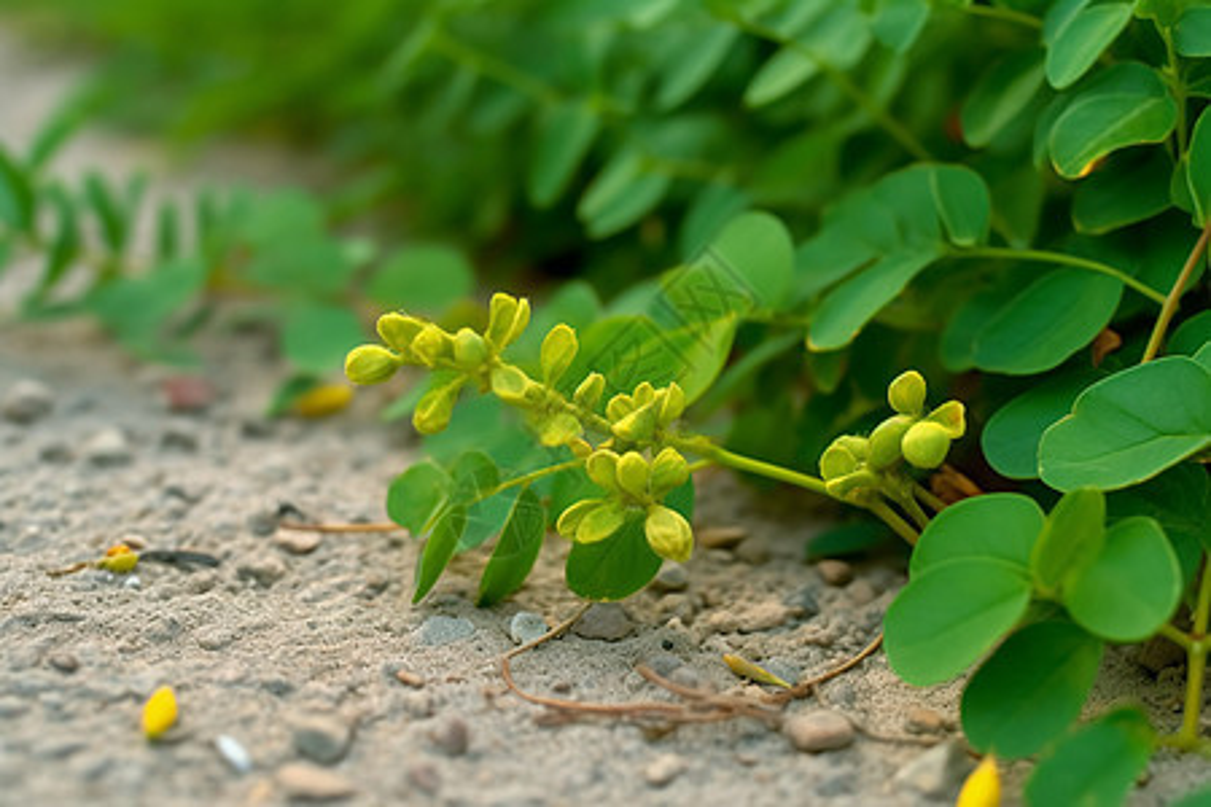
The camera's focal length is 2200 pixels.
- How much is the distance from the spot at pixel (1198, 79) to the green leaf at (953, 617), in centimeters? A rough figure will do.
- about 10 centimeters
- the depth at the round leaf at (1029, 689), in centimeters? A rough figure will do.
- about 28 centimeters
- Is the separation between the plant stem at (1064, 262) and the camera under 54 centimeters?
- yes
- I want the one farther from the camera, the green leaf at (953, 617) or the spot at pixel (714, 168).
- the spot at pixel (714, 168)
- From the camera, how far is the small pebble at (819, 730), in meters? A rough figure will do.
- about 0.29 meters
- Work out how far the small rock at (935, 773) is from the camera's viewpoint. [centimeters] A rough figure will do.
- about 28 centimeters
